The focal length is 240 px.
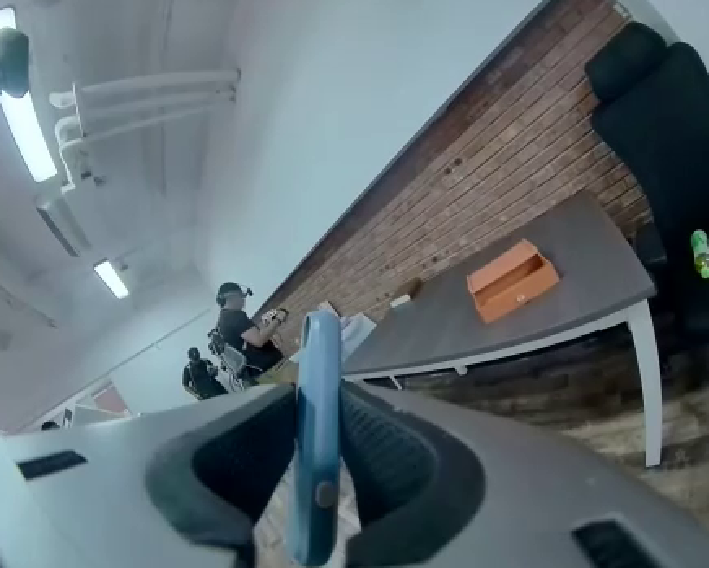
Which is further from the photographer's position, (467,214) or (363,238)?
(363,238)

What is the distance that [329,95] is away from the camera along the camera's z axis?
113.4 centimetres

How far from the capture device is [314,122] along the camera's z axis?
1282mm

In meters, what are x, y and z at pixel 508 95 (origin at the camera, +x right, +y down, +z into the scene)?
(0.690, -0.783, 0.814)

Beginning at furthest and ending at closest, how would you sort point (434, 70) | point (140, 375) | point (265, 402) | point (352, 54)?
1. point (140, 375)
2. point (352, 54)
3. point (434, 70)
4. point (265, 402)

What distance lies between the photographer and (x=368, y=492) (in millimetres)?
88

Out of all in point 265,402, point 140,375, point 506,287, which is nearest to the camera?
point 265,402

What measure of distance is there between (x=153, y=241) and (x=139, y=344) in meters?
1.921

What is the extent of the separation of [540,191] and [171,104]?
2.306m

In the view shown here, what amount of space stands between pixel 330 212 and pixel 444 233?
0.729 m

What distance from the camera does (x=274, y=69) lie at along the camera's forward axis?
1196 millimetres

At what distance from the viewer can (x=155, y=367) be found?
331.1 cm

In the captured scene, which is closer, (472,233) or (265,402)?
(265,402)

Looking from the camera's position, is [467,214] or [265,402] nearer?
[265,402]

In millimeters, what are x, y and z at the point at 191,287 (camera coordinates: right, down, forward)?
(-3068, 101, 4023)

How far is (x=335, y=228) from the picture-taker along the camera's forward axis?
71.20 inches

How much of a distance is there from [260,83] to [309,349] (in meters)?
1.951

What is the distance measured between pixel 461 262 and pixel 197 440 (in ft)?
4.731

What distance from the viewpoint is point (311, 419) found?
103 millimetres

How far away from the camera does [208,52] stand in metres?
1.239

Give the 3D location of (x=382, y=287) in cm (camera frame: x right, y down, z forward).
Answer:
(21.2, 2.5, 183.2)

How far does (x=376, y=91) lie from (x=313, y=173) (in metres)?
0.660

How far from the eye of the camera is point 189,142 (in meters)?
1.915
